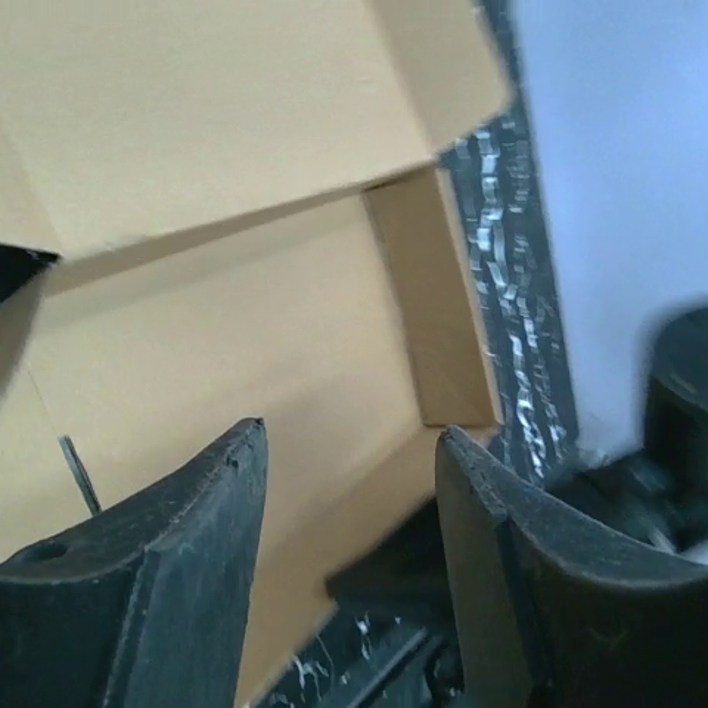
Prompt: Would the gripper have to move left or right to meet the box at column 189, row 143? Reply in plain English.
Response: To line up with the box at column 189, row 143, the gripper must shift left.

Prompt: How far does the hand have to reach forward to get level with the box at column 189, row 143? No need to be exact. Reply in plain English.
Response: To be level with the box at column 189, row 143, the gripper must still advance 16 centimetres.

